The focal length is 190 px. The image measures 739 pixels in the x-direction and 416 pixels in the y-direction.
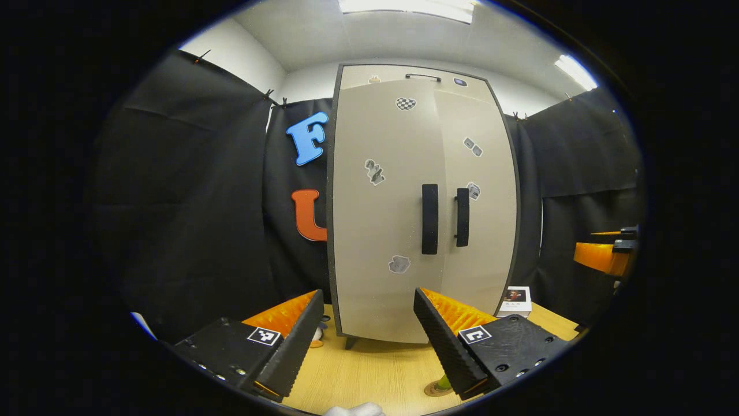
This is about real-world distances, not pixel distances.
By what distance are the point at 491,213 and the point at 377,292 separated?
1.103ft

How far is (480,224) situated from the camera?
370 mm

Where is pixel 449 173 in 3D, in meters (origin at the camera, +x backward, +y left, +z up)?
(-0.364, -0.174, 0.089)

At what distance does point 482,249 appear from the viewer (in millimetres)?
373

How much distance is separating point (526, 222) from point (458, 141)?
75.3cm

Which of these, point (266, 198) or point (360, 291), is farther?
point (266, 198)

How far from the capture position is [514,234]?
0.373 m

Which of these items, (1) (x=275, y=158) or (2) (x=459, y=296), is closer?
(2) (x=459, y=296)

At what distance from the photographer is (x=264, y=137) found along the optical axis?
2.830 feet

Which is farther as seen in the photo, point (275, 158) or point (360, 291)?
point (275, 158)

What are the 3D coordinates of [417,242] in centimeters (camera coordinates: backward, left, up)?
(-34.5, -9.4, -7.1)

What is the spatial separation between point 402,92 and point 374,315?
60.7 centimetres

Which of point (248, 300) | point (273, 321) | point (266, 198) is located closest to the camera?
point (273, 321)

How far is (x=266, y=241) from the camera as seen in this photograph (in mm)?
916

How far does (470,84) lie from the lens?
14.95 inches

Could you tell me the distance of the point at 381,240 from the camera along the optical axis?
36.7 cm

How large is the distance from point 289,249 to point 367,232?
29.56 inches

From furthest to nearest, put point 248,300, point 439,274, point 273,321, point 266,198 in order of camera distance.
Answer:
point 266,198
point 248,300
point 439,274
point 273,321

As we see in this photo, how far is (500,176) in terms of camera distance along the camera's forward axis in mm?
366

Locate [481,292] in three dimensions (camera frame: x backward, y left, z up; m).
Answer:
(-0.378, -0.301, -0.247)

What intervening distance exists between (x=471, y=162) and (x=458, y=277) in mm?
305

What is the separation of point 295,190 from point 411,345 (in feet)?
3.227

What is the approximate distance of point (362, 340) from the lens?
51.1 cm
